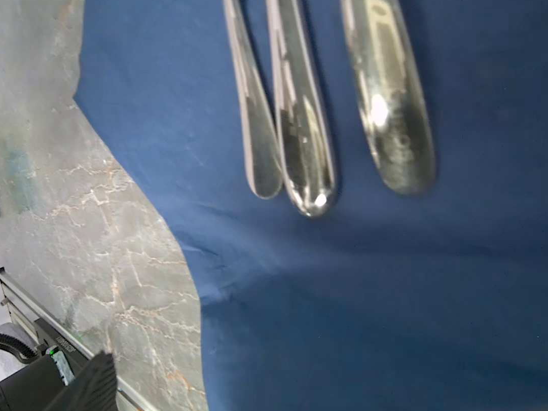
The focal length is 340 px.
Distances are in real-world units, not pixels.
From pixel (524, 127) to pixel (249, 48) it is 6.9 centimetres.
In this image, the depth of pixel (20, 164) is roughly 30.0 centimetres.
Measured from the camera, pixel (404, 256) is 9.6 centimetres away.
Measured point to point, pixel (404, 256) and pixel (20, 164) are 35.1 centimetres apart.
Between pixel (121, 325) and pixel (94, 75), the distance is 16.5 centimetres.
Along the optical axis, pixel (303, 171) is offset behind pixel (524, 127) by 3.1 centimetres.
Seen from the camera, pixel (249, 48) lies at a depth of 10.2 centimetres.
